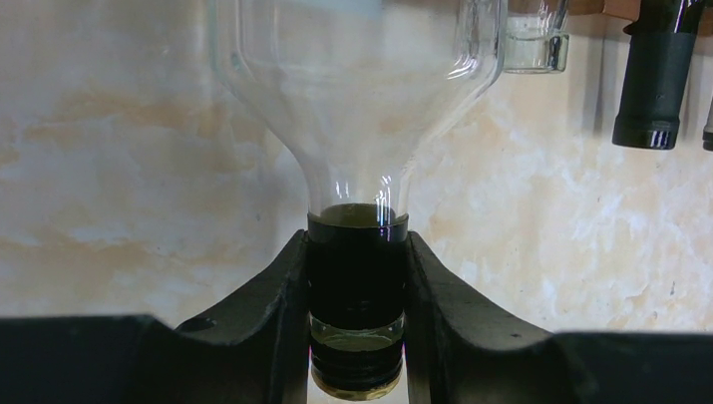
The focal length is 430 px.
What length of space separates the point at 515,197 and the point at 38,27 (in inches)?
8.51

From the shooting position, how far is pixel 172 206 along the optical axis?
0.513 ft

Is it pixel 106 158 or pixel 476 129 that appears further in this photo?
pixel 476 129

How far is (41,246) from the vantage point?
0.462ft

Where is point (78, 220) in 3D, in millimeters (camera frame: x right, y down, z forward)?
(-93, 6, 144)

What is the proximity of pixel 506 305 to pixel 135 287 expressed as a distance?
0.607 ft

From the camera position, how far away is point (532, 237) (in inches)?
9.50

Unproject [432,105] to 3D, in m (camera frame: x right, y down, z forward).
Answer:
(0.021, -0.027, 0.119)

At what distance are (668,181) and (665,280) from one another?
73 millimetres

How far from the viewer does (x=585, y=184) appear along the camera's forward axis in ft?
0.838

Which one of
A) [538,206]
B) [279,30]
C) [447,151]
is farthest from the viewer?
[538,206]

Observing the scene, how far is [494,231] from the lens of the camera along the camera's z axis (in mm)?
228

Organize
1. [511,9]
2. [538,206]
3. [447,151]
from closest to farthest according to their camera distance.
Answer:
1. [511,9]
2. [447,151]
3. [538,206]

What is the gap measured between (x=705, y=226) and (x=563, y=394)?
377 mm

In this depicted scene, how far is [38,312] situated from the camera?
0.143 metres

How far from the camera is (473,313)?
0.082 meters

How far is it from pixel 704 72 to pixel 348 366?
1.101ft

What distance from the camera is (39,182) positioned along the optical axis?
138 millimetres

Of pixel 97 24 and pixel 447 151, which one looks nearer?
pixel 97 24

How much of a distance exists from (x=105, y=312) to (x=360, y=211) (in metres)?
0.101

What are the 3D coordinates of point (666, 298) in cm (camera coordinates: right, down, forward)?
(22.7, 7.1, 31.3)

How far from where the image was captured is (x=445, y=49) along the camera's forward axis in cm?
11.5

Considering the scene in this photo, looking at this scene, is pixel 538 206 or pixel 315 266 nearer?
pixel 315 266
